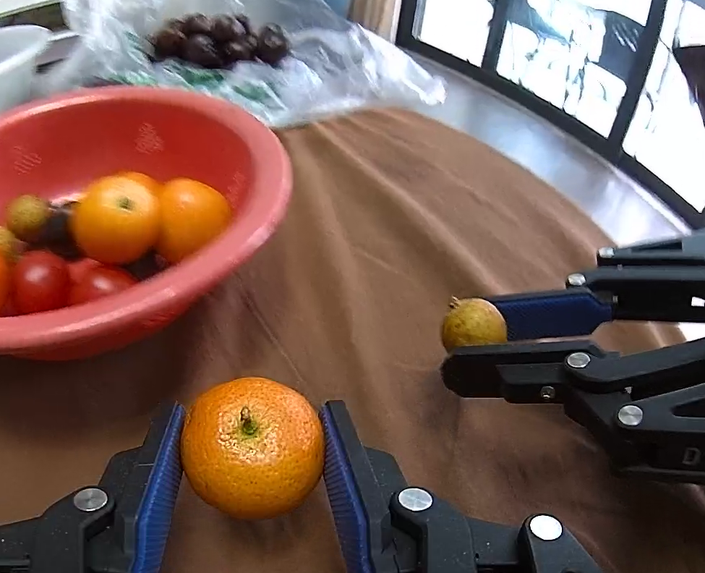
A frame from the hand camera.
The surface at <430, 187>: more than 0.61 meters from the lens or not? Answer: No
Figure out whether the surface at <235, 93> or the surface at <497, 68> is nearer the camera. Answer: The surface at <235, 93>
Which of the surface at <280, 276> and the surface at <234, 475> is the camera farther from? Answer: The surface at <280, 276>
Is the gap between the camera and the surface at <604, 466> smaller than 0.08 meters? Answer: No
